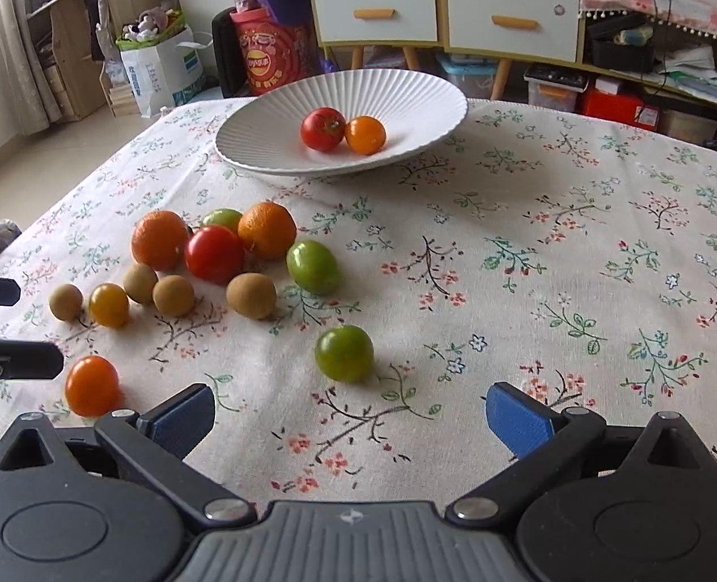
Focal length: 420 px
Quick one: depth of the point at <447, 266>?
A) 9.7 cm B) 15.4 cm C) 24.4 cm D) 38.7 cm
C
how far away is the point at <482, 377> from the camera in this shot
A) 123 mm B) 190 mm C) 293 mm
B
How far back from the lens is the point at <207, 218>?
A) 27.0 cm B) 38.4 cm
A
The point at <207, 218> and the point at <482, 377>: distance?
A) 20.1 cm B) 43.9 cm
A
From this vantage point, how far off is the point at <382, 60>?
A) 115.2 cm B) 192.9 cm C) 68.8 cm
A
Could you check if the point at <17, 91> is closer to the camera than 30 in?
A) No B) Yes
A
